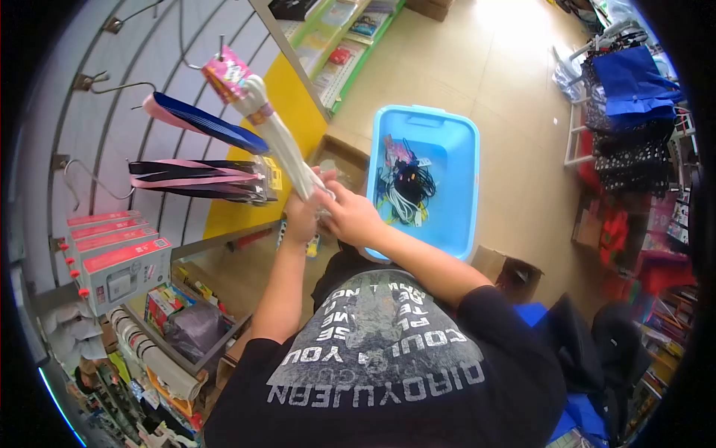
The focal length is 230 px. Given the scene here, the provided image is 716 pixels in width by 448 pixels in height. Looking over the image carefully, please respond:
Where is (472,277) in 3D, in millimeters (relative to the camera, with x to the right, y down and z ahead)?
(199, 92, 355)

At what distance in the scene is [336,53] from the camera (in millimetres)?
1089

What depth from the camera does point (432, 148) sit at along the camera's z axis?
88.1 centimetres

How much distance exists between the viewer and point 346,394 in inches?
7.21

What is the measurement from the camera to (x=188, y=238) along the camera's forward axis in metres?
0.533

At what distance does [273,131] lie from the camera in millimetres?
276

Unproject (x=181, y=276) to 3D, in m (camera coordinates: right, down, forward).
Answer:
(-1.615, 0.471, 1.589)

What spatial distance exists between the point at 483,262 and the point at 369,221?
108.7cm

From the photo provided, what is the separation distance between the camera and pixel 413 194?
87.7 centimetres

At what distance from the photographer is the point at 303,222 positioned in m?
0.379

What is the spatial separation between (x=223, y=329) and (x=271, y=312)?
4.555 feet

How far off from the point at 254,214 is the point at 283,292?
54.1 cm

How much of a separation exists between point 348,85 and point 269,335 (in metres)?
1.343

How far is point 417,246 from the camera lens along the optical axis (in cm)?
39.4

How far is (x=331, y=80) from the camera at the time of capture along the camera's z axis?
3.760ft

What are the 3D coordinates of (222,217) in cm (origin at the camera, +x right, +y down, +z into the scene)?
(-49.2, -2.4, 73.0)
